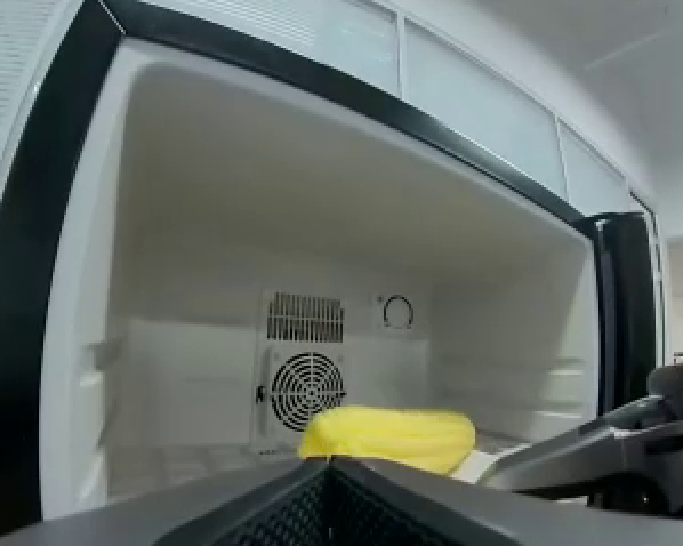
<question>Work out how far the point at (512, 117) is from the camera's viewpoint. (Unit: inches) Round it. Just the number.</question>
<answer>57</answer>
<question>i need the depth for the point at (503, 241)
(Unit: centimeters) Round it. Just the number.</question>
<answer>27</answer>
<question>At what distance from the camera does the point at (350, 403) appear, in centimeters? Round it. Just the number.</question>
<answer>35</answer>
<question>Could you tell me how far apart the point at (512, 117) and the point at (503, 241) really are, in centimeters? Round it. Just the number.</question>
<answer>153</answer>
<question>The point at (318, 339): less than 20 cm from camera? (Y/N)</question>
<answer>N</answer>
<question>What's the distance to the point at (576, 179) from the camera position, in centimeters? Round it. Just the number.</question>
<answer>168</answer>
